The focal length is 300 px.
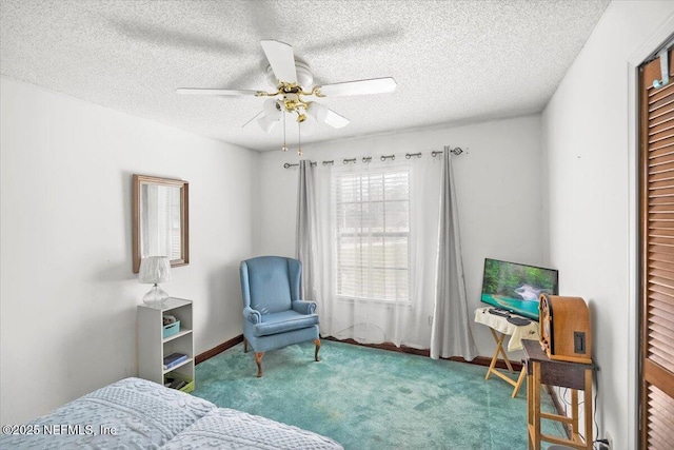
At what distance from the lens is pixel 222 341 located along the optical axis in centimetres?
368

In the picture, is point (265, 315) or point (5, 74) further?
point (265, 315)

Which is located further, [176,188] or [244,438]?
[176,188]

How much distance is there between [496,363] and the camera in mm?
3043

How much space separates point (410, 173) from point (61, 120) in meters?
3.10

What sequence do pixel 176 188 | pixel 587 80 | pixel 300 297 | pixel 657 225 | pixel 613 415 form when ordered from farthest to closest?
1. pixel 300 297
2. pixel 176 188
3. pixel 587 80
4. pixel 613 415
5. pixel 657 225

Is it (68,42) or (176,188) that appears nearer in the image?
(68,42)

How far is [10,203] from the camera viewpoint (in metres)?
2.00

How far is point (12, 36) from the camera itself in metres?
1.57

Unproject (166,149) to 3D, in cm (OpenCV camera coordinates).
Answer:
(-170, -76, 305)

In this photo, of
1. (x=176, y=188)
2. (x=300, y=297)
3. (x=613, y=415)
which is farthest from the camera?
(x=300, y=297)

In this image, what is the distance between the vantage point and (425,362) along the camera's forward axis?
318 centimetres

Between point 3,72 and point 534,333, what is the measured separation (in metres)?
4.11

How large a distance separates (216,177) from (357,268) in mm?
2001

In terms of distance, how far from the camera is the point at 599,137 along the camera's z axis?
1.57 m

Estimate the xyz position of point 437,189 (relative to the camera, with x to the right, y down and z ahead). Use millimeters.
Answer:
(1085, -386, 3289)

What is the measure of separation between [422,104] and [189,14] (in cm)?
189

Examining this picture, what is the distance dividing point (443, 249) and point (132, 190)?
3017 mm

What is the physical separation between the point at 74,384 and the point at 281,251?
2360 mm

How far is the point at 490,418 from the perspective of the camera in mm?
2256

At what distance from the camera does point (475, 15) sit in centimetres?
147

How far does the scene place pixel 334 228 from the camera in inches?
149

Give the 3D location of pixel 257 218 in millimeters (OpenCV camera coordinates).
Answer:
(-1109, -88, 4254)
